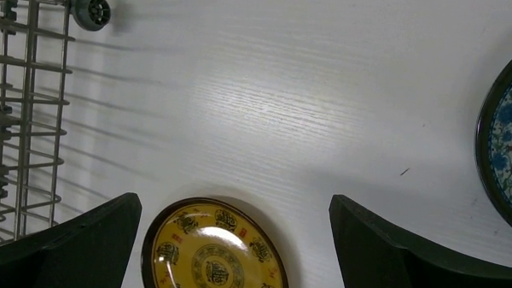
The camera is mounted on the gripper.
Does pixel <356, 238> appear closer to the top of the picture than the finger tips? Nope.
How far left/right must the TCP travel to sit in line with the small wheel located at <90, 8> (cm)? The horizontal offset in the image from the tool tip to the small wheel located at <90, 8> is 13.7 centimeters left.
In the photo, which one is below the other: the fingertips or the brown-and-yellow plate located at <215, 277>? In the photo, the brown-and-yellow plate located at <215, 277> is below the fingertips.
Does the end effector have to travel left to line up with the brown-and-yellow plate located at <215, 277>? yep
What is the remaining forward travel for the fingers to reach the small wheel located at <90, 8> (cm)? The approach depth from the fingertips to the small wheel located at <90, 8> is about 21.5 centimeters.
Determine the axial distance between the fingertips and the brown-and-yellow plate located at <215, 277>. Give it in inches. The approach-axis offset between the TCP and the brown-and-yellow plate located at <215, 277> is 1.3 inches.
